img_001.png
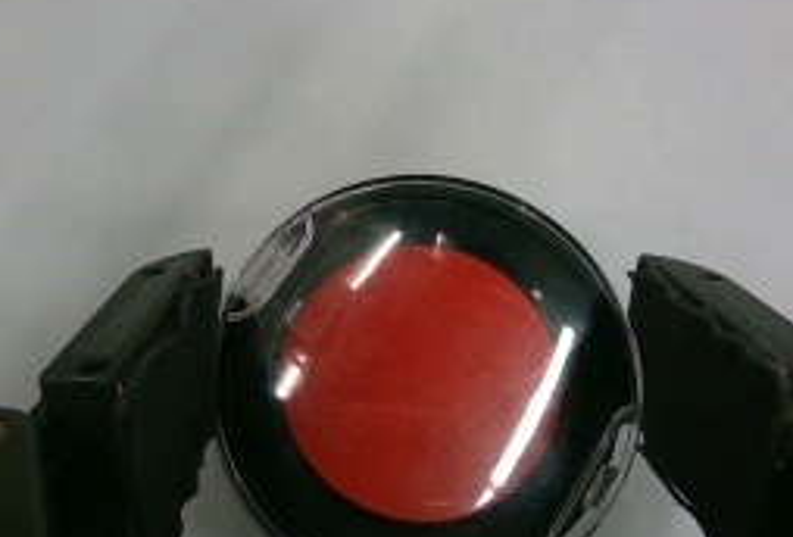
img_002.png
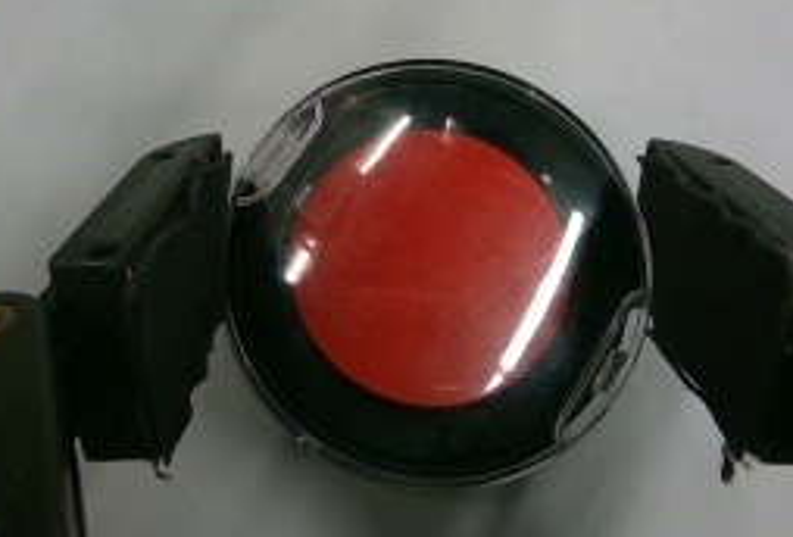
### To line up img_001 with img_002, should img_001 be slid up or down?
up

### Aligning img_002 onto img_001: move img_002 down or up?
down

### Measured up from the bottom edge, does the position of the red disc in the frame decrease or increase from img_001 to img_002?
increase

